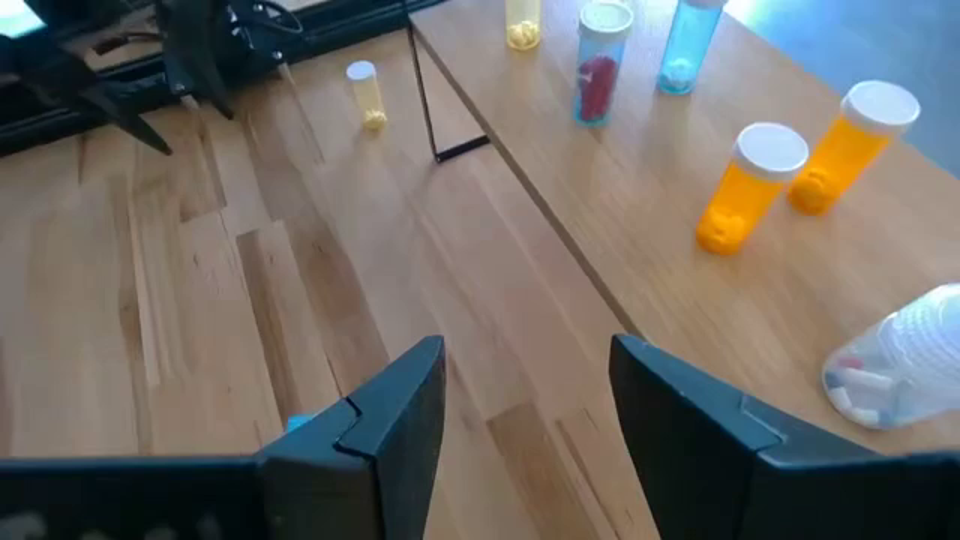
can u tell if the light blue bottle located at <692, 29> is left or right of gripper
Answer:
Easy: right.
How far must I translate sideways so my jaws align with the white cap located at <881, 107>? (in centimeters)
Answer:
I'd say 15.0 centimeters right.
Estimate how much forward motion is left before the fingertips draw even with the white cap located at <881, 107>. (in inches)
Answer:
Still 4.4 inches.
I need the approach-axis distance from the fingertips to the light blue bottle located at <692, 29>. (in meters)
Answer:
It's 0.194 meters.
